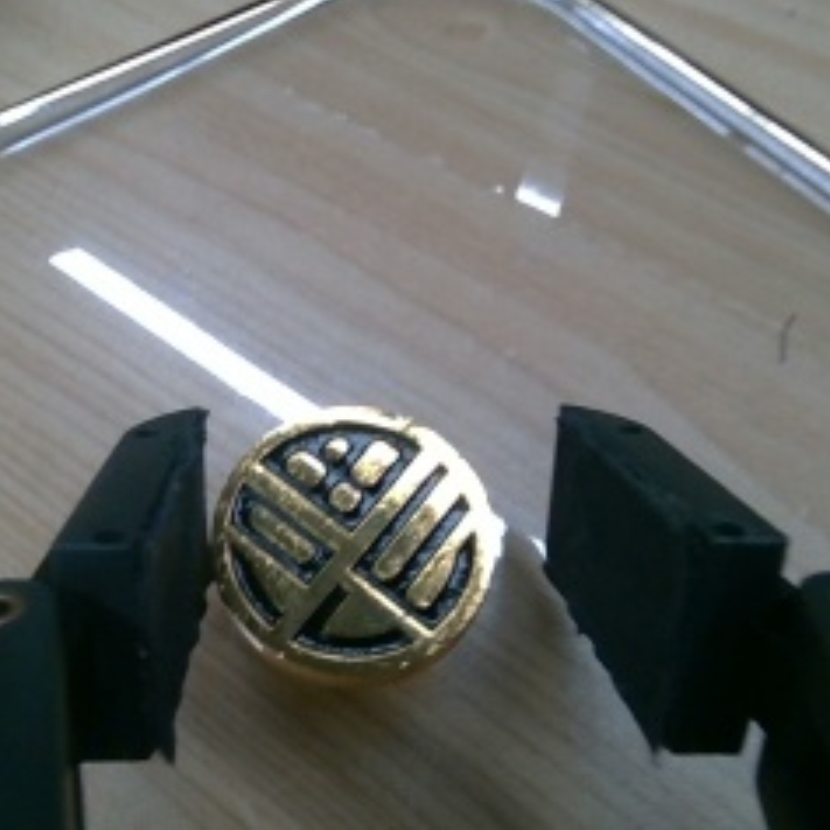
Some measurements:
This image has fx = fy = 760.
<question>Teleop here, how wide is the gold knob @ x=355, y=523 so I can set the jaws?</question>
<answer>It measures about 3.0 centimetres.</answer>
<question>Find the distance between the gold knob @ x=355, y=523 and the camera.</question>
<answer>Close to 8.7 centimetres.</answer>
